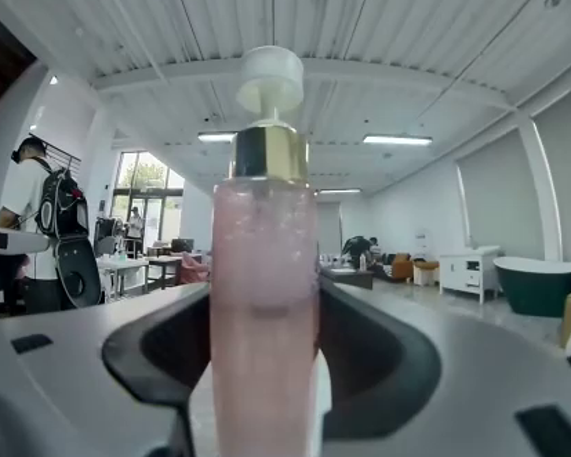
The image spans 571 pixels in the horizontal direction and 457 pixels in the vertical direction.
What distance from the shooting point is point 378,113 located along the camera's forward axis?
2.59 metres

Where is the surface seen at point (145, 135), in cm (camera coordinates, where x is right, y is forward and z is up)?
(-230.0, 276.1, 143.7)

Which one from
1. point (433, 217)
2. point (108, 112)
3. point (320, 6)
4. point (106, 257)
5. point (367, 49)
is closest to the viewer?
point (320, 6)

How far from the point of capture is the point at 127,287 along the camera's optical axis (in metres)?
2.72

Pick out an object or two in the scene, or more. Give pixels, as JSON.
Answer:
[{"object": "pink pump bottle", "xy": [265, 319]}]

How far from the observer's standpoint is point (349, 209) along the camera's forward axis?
6011 millimetres

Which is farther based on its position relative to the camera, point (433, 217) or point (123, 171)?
point (123, 171)

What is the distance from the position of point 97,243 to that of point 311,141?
147.71 inches

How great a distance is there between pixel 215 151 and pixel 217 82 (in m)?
1.78

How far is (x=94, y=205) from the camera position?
6.239 feet

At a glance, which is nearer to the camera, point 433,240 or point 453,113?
point 453,113

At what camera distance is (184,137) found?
3.19m

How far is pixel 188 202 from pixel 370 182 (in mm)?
5046

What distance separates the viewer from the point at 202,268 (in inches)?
161.82

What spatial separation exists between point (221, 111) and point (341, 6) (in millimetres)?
1974

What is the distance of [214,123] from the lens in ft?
9.14

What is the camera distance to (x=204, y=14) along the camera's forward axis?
1066 mm

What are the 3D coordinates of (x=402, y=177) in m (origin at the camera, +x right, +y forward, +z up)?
(2.979, 4.876, 1.197)
